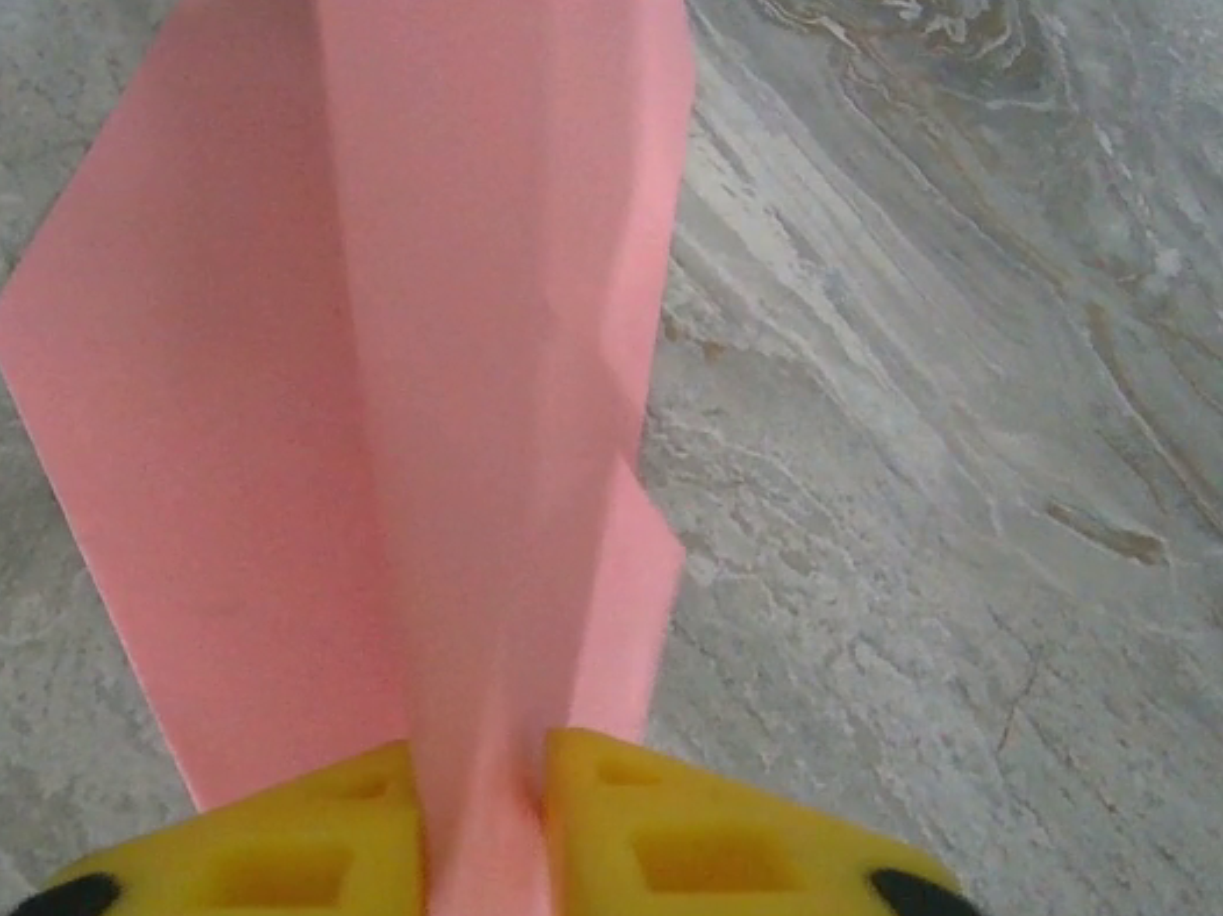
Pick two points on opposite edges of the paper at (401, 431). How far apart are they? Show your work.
Real span ≈ 8.9 cm
Endpoints: (26, 422), (638, 437)
Span in the image = √((638 − 26)² + (437 − 422)²) = 612 px
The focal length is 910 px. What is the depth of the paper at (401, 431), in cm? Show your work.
Depth = focal length × real span ÷ span in the image = 910 × 8.9 ÷ 612 = 13.2 cm
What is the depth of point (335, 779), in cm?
8.0
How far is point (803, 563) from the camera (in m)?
0.14
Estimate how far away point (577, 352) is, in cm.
13.1
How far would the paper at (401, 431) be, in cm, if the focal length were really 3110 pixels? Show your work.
Depth = focal length × real span ÷ span in the image = 3110 × 8.9 ÷ 612 = 45.2 cm
